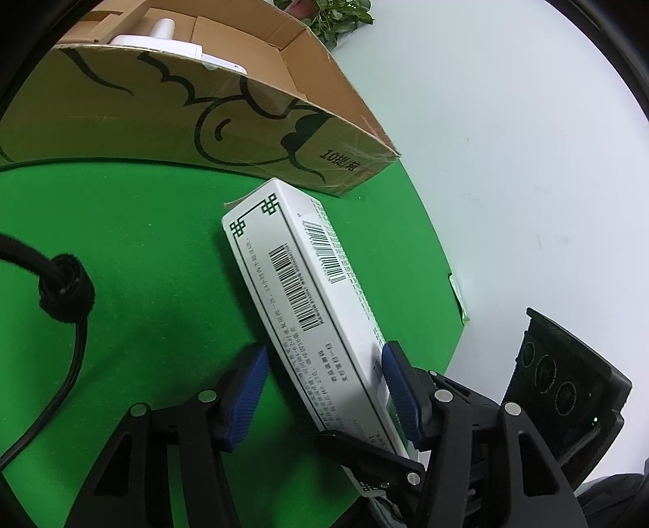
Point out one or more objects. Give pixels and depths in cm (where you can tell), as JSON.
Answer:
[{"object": "green table", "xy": [122, 244], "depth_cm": 8.3}, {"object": "open cardboard box", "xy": [203, 118], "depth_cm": 9.4}, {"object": "black cable", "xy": [65, 309]}]

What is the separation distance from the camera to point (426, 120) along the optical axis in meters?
0.53

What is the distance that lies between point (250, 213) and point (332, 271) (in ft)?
0.16

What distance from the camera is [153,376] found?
79 mm

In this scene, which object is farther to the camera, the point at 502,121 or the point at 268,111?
the point at 502,121

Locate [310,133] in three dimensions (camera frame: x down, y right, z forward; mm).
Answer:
(-92, -9, 136)

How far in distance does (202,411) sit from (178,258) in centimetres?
7.3

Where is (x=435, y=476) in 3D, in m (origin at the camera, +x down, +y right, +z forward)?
(0.044, 0.025, 0.040)

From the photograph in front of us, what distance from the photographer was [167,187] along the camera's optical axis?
10.8cm

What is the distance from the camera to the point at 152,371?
0.08m

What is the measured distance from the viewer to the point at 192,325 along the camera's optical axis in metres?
0.10

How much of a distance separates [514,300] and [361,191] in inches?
18.40

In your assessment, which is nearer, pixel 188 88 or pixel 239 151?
pixel 188 88

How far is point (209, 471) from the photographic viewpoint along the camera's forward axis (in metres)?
0.04

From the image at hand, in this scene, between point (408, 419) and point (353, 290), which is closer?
point (408, 419)

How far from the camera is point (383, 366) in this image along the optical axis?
4.42 inches

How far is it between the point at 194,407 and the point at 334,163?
0.18 m

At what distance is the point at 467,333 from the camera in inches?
21.45
